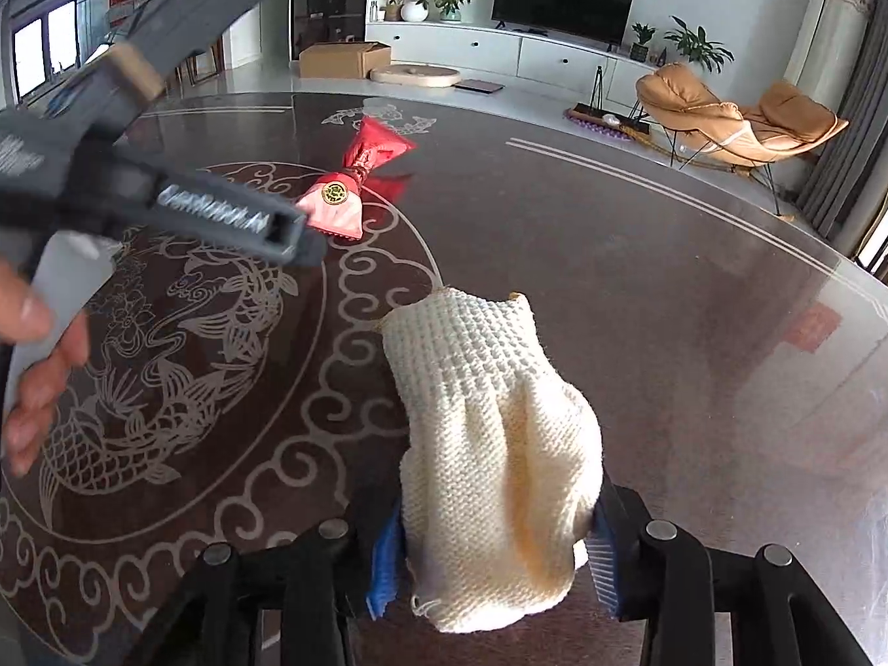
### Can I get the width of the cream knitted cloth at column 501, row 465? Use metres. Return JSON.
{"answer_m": 0.051}

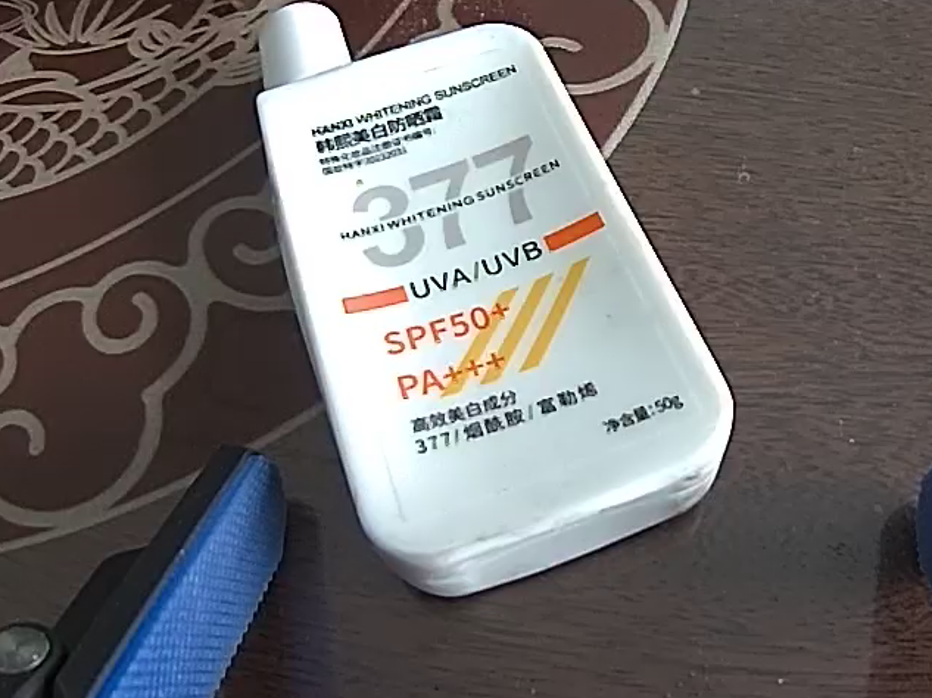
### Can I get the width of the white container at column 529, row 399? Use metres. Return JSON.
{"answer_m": 0.048}

